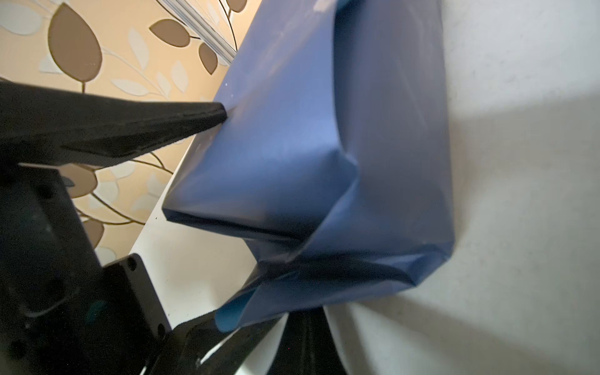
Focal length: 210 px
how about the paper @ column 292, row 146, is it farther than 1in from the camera Yes
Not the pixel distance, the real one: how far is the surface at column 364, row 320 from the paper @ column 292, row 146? Around 8.3cm
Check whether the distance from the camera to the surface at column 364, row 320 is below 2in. No
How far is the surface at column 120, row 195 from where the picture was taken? Around 51.6cm
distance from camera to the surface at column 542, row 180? Around 7.3cm
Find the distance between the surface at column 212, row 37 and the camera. Around 64.6cm
